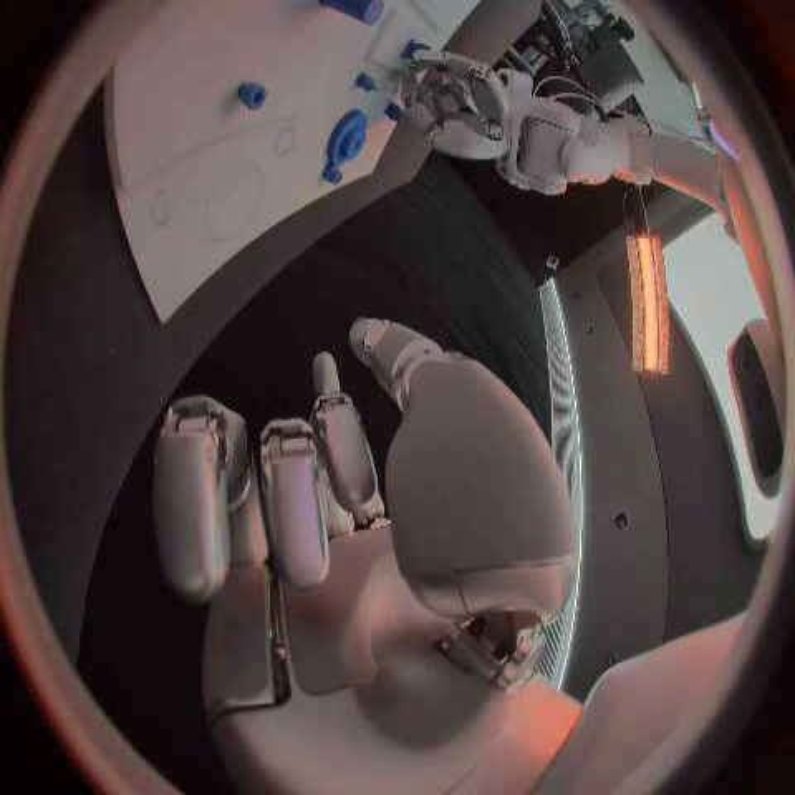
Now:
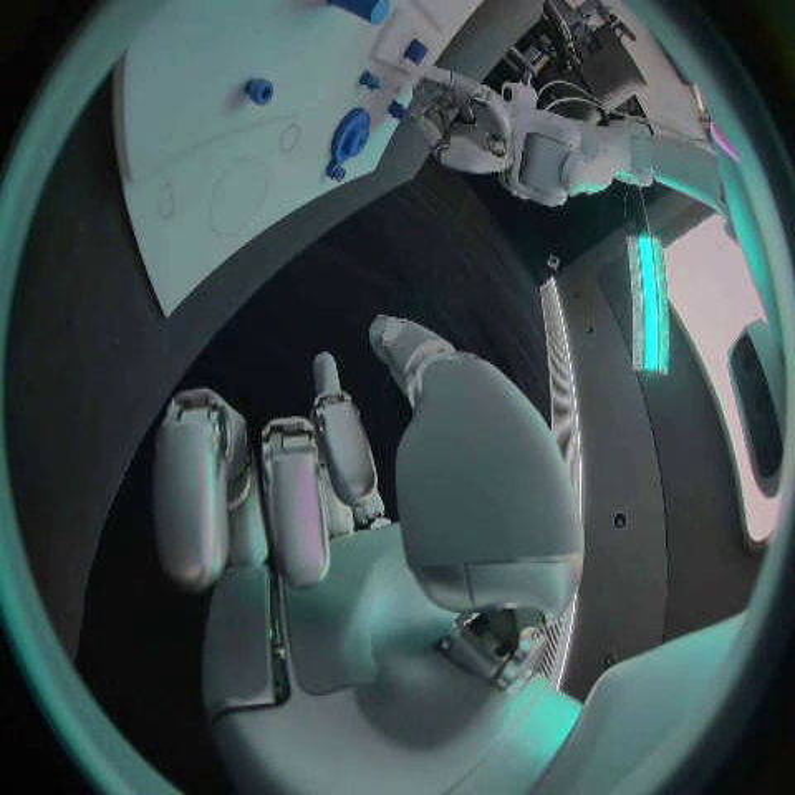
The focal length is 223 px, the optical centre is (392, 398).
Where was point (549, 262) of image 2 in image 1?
[548, 262]
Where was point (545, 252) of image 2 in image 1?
[544, 252]
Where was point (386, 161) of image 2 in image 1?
[384, 163]
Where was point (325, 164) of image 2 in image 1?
[322, 167]
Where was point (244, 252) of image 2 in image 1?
[241, 256]
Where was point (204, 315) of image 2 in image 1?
[202, 320]
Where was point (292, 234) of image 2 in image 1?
[290, 237]
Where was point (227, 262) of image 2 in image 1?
[224, 267]
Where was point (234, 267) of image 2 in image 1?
[231, 272]
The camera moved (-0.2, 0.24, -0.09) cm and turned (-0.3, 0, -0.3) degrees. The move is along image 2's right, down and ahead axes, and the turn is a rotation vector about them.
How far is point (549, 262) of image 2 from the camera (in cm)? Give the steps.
Match in image 1: (548, 262)
Lens distortion: too large to triangulate
Depth ≈ 254.5 cm
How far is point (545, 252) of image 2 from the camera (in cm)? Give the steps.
Match in image 1: (544, 252)
Lens distortion: too large to triangulate
Depth ≈ 249.0 cm
